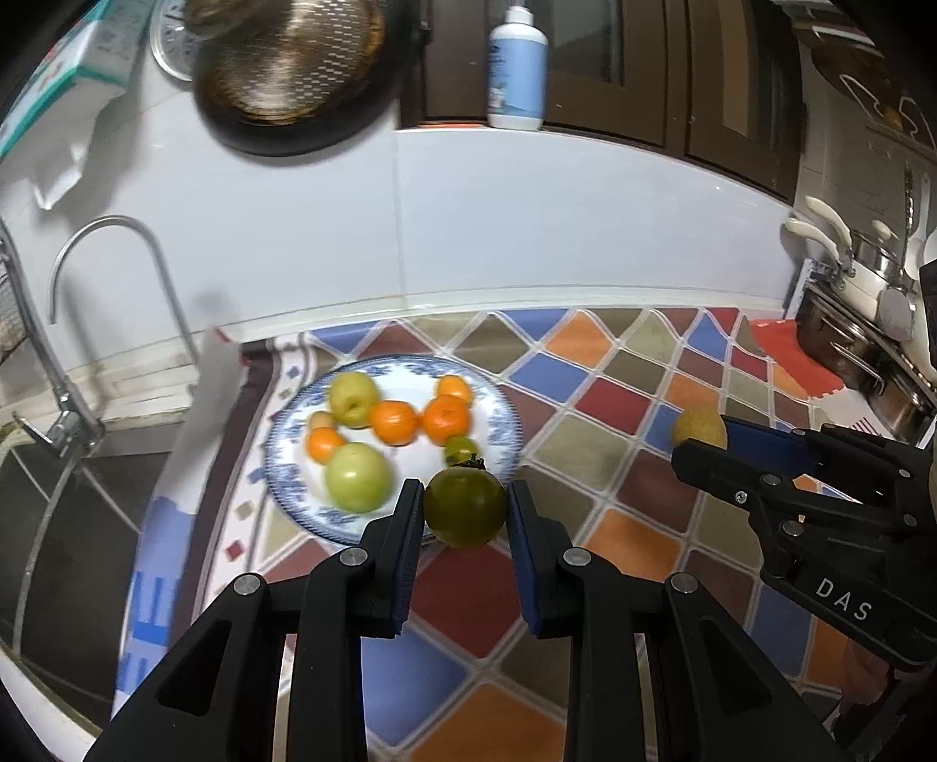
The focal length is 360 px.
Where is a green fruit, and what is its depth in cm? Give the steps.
Position in the image: (359, 477)
Endpoints: (342, 446), (374, 509)
Apparent size = √((374 − 342)² + (509 − 446)²) = 71 px
True size ≈ 4.8 cm
Distance = focal length × true size ÷ apparent size = 360 × 4.8 ÷ 71 = 24.3 cm
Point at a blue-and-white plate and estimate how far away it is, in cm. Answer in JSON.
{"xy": [402, 377], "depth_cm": 35.7}
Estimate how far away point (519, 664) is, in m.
0.162
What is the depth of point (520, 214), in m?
0.351
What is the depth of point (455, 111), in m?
0.316
